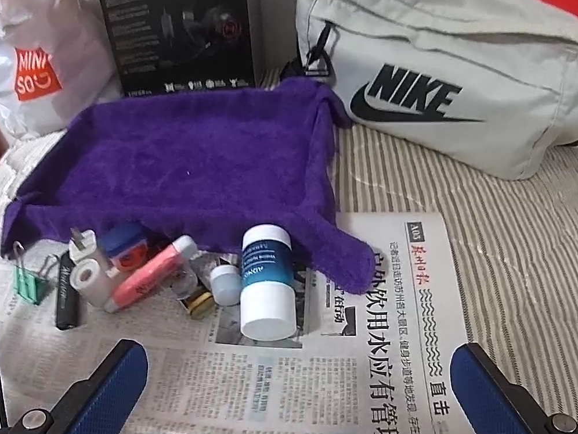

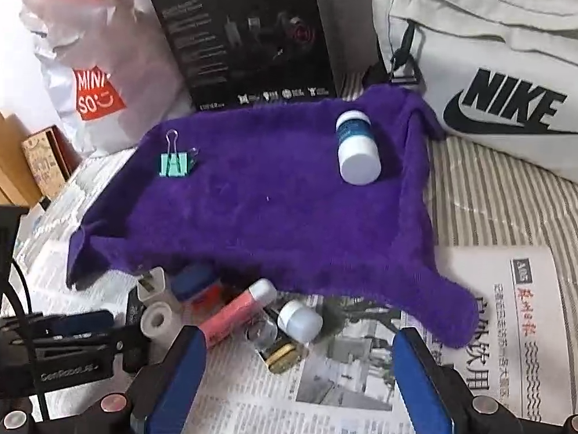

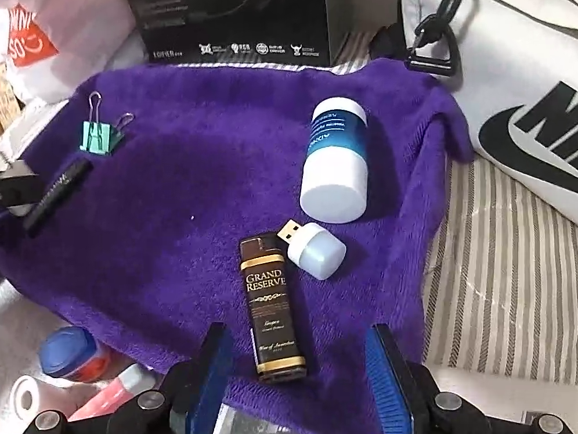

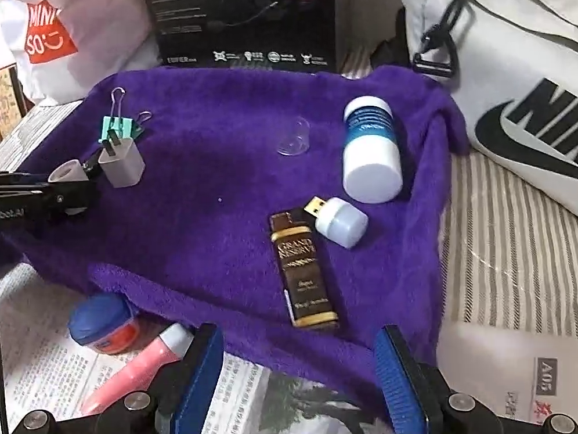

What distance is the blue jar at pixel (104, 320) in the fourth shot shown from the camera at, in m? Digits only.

0.158

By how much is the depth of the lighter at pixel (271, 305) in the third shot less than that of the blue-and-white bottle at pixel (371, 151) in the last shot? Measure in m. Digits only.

0.032

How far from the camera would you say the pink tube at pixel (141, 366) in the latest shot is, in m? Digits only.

0.160

